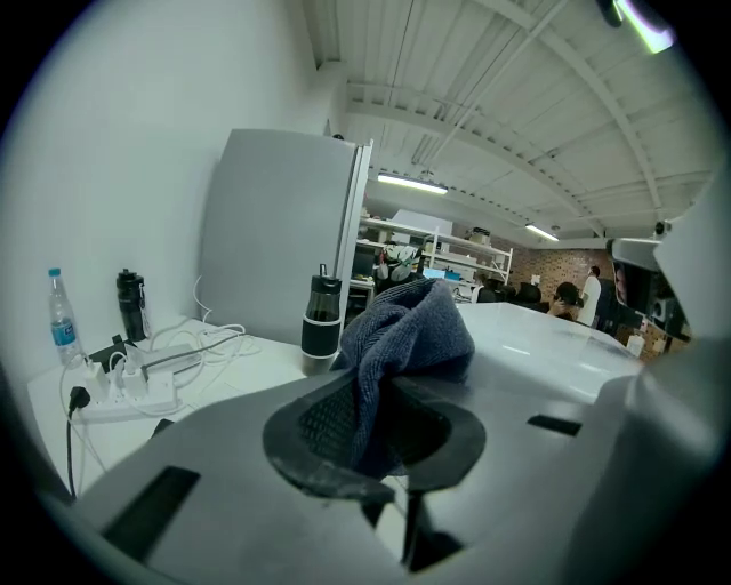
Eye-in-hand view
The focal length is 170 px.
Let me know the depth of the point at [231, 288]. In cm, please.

52.0

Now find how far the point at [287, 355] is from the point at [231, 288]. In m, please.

0.319

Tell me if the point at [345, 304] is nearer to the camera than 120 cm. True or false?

True

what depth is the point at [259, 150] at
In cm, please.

45.4

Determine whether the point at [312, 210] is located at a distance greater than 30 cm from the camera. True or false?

True

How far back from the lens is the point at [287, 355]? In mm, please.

467

